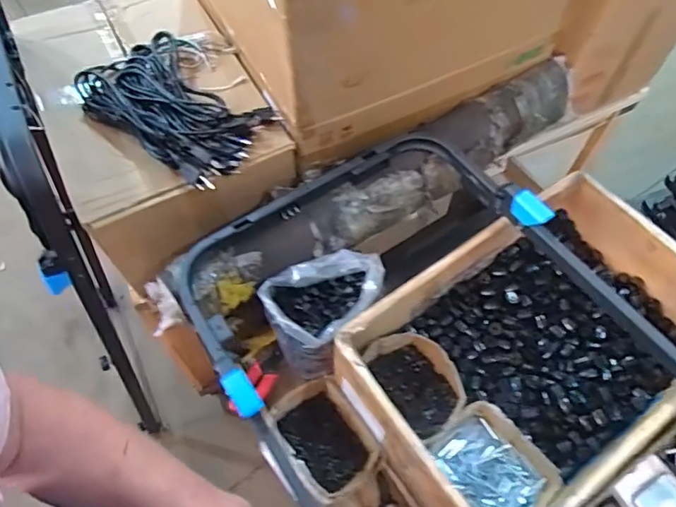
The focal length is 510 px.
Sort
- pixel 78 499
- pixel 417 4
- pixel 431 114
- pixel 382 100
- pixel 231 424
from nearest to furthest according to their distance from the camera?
pixel 78 499, pixel 417 4, pixel 382 100, pixel 431 114, pixel 231 424

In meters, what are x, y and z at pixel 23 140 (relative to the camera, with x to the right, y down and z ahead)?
(-0.413, -0.149, 0.675)

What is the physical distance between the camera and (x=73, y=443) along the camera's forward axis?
45.6 cm

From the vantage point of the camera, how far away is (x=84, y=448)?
45.9 cm

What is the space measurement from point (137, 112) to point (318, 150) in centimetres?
29.3

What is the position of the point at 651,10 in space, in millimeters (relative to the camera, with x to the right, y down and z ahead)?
(603, -468, 985)

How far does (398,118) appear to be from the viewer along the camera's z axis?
2.936 feet

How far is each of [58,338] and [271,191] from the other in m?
1.200

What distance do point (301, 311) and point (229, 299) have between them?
112 mm

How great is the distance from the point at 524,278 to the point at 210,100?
62.7 cm

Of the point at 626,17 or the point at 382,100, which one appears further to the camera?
the point at 626,17

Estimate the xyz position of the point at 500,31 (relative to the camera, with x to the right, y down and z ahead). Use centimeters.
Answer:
(27.1, -37.0, 85.4)

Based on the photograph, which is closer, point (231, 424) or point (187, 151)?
point (187, 151)

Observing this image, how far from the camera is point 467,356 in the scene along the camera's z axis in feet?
2.791

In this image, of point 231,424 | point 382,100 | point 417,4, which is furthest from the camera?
point 231,424

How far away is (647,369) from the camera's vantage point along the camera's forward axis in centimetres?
80.9

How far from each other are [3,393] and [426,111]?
759 mm

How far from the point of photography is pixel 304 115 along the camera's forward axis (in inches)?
31.17

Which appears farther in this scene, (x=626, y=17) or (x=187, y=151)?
(x=626, y=17)

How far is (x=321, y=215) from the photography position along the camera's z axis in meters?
0.821

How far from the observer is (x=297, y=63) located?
706mm

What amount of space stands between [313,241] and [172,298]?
0.230 meters

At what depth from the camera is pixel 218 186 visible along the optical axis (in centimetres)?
79.7
